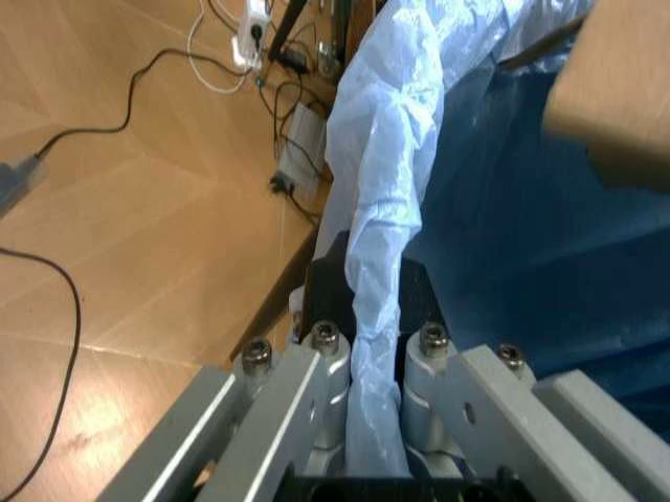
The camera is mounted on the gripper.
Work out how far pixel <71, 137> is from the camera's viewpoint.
83.1 centimetres
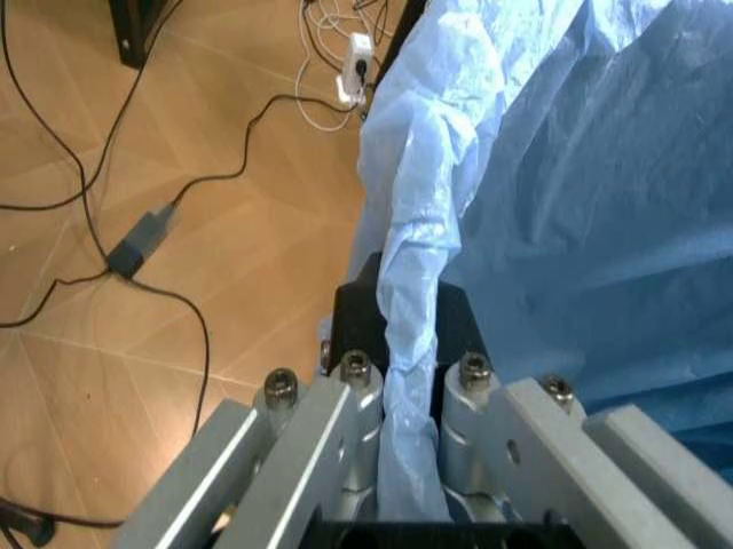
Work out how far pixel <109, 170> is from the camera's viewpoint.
93.1 centimetres
